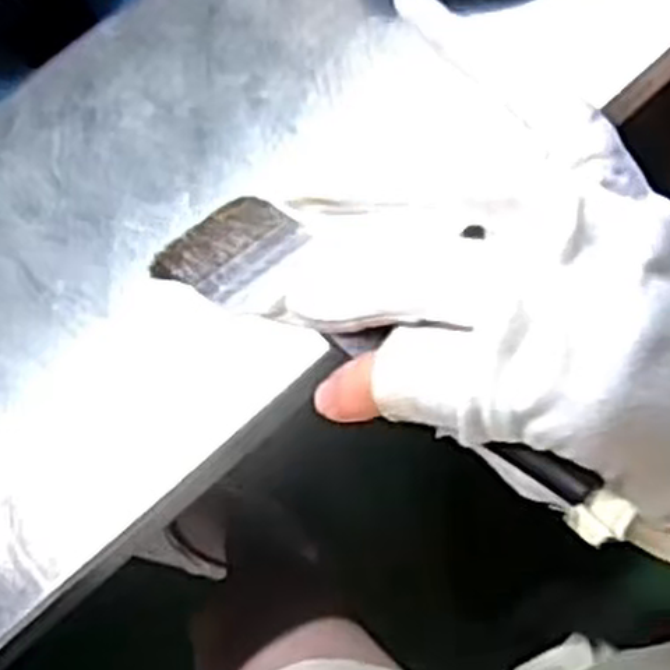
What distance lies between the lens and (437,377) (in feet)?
0.85

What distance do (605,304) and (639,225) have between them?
1.04 inches

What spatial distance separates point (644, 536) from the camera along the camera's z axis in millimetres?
254

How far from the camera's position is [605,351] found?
0.25 m

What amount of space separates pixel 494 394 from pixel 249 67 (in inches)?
15.46

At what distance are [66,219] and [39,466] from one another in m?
0.30

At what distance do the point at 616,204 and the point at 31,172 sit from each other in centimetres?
41.5

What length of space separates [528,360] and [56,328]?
15.13 inches

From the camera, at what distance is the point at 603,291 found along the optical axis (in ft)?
0.83

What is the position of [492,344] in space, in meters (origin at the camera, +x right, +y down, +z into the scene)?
(0.037, 0.002, 0.252)

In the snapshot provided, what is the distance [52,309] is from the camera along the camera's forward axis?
0.58 m

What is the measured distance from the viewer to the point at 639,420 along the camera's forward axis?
0.825 feet

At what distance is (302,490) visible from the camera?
46.83 inches

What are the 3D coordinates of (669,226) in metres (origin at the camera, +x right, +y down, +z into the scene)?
(0.087, -0.028, 0.267)

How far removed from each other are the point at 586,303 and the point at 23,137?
43.9 cm

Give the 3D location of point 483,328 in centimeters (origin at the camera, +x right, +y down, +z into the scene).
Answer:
(3.6, -0.1, 25.4)

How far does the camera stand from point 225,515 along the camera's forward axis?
116.7 cm

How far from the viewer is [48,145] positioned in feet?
1.99
